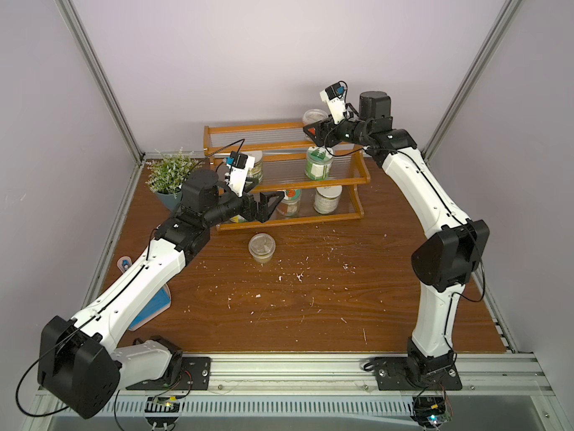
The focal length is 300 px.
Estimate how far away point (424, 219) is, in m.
0.55
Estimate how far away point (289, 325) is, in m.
0.82
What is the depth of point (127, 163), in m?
1.24
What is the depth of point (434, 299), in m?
0.57
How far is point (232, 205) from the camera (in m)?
0.65
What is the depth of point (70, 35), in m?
0.87
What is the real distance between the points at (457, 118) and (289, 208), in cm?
68.9
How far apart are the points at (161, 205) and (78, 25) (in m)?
0.58
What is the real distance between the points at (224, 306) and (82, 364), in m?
0.50
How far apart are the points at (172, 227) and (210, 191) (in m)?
0.10
